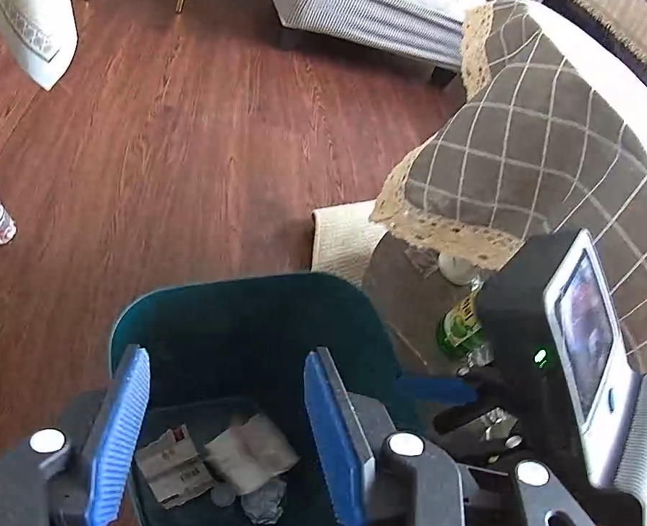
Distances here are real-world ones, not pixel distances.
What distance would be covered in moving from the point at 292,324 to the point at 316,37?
1144 millimetres

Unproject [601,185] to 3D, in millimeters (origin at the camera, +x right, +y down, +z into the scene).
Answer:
(193, -48, 258)

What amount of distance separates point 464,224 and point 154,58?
89.6cm

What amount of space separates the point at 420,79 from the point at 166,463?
1.33 m

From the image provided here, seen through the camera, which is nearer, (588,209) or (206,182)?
(588,209)

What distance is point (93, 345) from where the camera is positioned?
529 mm

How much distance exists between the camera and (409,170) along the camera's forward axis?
0.40m

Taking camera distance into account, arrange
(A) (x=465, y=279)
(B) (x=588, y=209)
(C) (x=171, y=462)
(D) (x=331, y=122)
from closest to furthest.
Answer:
(B) (x=588, y=209), (C) (x=171, y=462), (A) (x=465, y=279), (D) (x=331, y=122)

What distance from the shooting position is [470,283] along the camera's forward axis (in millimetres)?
661

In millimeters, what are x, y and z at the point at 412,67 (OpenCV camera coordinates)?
(330, -651, 1401)

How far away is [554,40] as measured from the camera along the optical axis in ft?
0.97

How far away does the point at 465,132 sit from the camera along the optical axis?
13.45 inches

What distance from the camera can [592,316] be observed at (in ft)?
0.49

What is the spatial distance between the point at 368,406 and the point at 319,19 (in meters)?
1.15

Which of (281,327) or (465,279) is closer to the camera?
(281,327)

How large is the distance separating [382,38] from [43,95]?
0.89m

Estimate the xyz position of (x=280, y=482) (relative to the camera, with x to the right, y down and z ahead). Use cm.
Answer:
(-4.2, 26.9, 50.0)

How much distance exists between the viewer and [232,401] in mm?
557

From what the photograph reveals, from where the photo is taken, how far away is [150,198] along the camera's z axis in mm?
702

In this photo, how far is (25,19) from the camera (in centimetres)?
30.6

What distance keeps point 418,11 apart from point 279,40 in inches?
16.09

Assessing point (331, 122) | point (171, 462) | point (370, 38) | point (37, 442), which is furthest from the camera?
point (370, 38)

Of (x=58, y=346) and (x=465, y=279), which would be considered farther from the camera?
(x=465, y=279)
